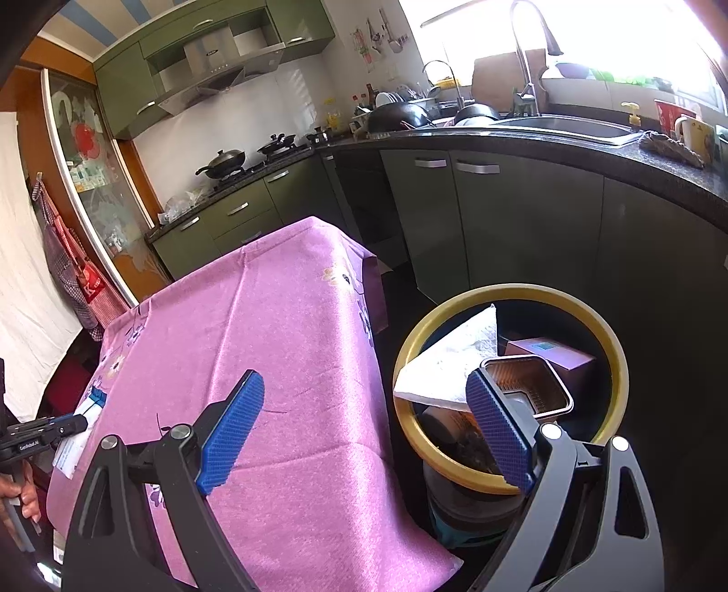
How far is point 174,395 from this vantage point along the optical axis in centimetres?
25.8

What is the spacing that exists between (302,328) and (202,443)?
0.22m

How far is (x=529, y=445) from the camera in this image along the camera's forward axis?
6.2cm

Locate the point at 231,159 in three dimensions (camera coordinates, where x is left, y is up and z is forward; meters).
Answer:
(0.885, 0.960, 1.597)

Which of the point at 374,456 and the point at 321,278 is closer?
the point at 374,456

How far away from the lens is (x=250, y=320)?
13.00 inches

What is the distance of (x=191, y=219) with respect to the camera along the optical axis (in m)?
1.51

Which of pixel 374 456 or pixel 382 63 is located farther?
pixel 382 63

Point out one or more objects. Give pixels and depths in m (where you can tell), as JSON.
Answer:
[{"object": "brown tray", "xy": [528, 383], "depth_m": 0.207}, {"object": "white paper", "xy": [455, 360], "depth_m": 0.238}, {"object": "pink box", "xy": [551, 358], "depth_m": 0.205}, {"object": "yellow-rimmed trash bin", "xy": [610, 346]}]

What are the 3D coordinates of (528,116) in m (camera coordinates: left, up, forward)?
(-0.541, 0.591, 0.638)

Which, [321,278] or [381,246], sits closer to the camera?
[321,278]

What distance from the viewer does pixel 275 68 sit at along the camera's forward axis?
1580mm

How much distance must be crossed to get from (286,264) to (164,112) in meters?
2.09

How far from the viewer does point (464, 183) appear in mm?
615

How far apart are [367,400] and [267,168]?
1.74 meters

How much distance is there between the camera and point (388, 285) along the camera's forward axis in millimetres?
1474

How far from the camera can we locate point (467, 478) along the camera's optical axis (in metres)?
0.16

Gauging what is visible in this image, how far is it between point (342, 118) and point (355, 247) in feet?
6.32
